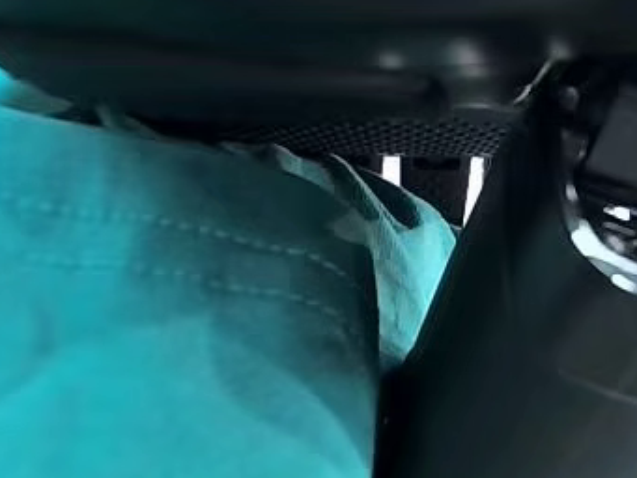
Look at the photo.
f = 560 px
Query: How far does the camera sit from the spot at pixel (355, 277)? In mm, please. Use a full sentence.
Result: In camera coordinates, the spot at pixel (355, 277) has a depth of 80 mm.
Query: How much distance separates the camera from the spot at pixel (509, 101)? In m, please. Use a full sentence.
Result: The camera is separated from the spot at pixel (509, 101) by 0.070 m.
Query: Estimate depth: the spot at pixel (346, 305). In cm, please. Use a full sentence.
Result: The estimated depth of the spot at pixel (346, 305) from the camera is 7.9 cm.
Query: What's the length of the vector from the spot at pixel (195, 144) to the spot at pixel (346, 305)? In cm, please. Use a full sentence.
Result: Measured point to point, the spot at pixel (195, 144) and the spot at pixel (346, 305) are 3.0 cm apart.
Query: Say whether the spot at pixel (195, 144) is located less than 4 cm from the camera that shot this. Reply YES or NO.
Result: NO
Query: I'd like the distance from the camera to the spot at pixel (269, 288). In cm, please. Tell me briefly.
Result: The depth of the spot at pixel (269, 288) is 7.9 cm.
